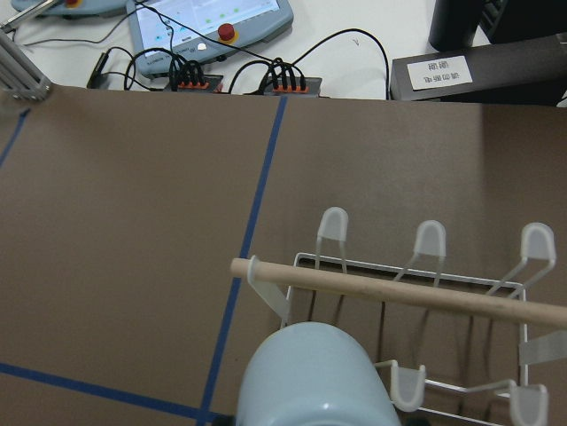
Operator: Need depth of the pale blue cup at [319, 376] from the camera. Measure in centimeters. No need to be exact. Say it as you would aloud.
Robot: fourteen centimetres
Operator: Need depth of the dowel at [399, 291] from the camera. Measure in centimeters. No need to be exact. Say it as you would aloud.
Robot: twenty-five centimetres
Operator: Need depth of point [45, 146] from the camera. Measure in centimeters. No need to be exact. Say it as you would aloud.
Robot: fifty-nine centimetres
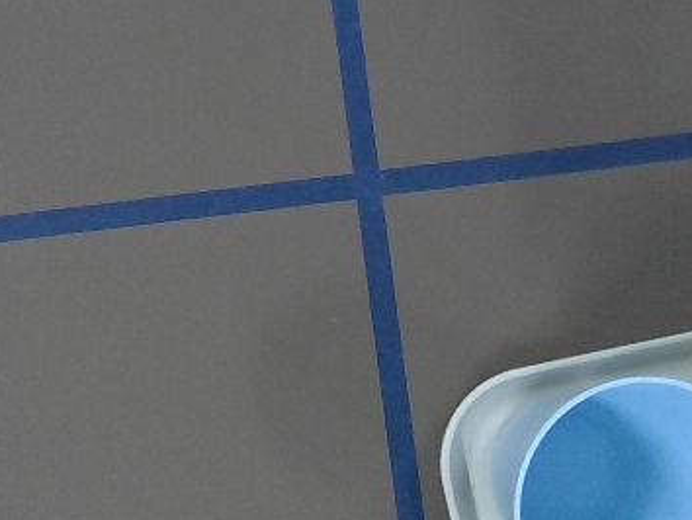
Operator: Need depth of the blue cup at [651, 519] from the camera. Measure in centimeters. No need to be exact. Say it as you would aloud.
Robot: thirty-two centimetres
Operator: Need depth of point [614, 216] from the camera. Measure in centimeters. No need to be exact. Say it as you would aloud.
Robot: thirty-five centimetres
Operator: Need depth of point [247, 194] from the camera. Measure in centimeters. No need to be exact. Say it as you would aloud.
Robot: thirty-five centimetres
